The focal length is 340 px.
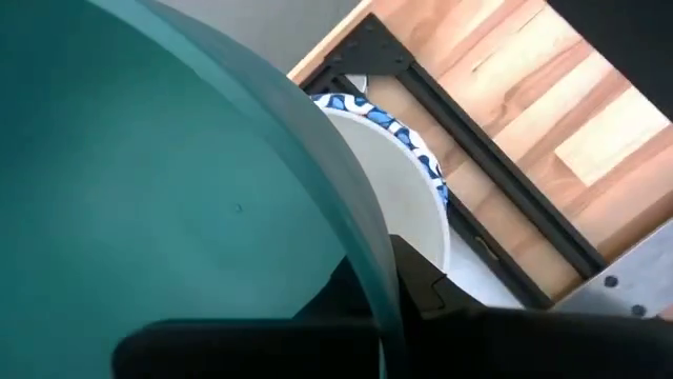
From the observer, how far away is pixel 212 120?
10.8 cm

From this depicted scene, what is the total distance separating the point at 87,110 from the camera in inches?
4.32

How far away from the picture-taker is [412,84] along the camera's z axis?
30.9 centimetres

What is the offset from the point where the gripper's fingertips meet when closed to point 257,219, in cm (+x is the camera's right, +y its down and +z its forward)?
(-4.1, -0.9, 1.7)

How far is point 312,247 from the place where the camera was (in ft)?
0.39

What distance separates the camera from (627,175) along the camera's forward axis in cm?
27.3

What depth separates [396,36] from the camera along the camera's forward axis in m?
0.32

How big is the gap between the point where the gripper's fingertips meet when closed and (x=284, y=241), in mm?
35

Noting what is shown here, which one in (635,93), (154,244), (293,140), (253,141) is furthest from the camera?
(635,93)

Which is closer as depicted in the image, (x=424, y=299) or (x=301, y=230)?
(x=424, y=299)

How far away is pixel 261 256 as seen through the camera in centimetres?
13.0

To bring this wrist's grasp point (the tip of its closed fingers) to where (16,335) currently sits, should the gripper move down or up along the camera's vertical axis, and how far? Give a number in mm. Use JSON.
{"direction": "down", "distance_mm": 33}

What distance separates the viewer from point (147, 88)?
4.09 inches

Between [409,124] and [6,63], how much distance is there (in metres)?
0.28

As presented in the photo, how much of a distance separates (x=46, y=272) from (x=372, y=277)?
134 mm

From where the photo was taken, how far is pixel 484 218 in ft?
1.02

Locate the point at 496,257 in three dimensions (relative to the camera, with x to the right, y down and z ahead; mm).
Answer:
(135, 55, 299)

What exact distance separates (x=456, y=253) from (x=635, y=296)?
13.0 centimetres

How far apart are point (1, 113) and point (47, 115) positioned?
1.1 cm

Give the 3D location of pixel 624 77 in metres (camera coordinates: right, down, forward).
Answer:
(0.233, -0.096, 0.282)

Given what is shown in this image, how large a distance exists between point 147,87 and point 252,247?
0.211 feet

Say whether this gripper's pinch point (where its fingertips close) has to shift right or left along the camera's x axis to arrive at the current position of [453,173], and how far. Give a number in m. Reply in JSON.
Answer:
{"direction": "right", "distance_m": 0.093}

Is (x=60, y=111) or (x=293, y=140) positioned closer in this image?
(x=293, y=140)

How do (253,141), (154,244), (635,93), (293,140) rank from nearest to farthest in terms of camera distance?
(293,140) < (253,141) < (154,244) < (635,93)

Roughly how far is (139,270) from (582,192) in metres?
0.31

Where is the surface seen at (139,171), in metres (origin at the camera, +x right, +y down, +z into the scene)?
(-0.073, -0.008, 0.123)
